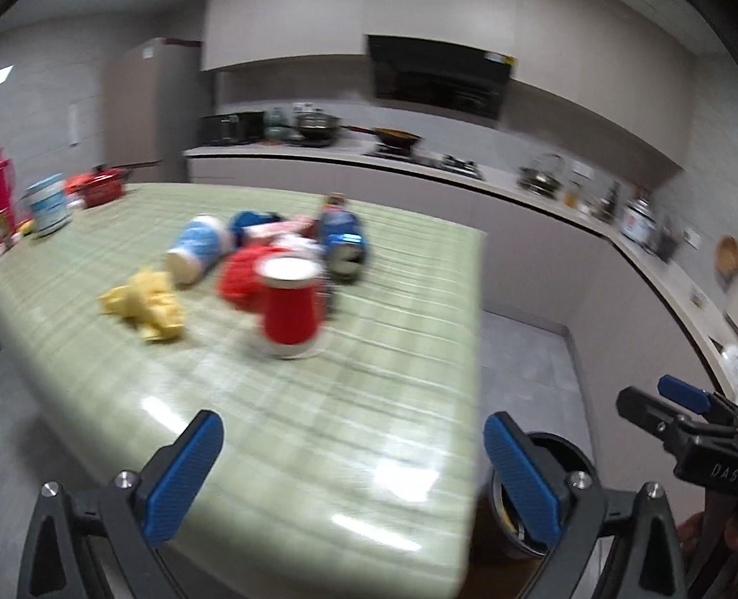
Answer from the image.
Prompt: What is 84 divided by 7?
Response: It is 12.

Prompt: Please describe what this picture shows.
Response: A kitchen with a green-patterned table holding a red cup, a can and crumpled items, with counters, pans and a range hood behind it and gripper jaws in the foreground.

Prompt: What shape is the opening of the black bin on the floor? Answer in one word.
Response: Round

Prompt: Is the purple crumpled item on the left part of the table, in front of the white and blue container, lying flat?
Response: It's yellow, not purple, and it's bunched up.

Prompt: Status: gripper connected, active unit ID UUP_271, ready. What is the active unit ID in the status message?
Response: The active unit ID is UUP_271.

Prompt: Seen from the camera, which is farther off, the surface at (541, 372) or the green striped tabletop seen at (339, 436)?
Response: the surface at (541, 372)

